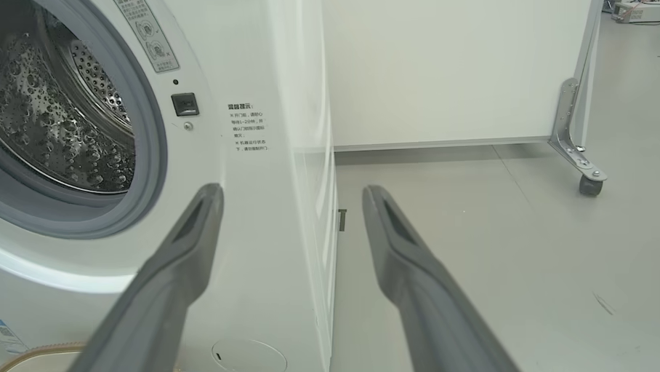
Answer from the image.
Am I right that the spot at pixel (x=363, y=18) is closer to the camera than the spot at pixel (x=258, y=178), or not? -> Nope
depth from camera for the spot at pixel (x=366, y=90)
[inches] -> 35.9
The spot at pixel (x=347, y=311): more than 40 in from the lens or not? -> Nope
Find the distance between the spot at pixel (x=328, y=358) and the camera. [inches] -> 21.2
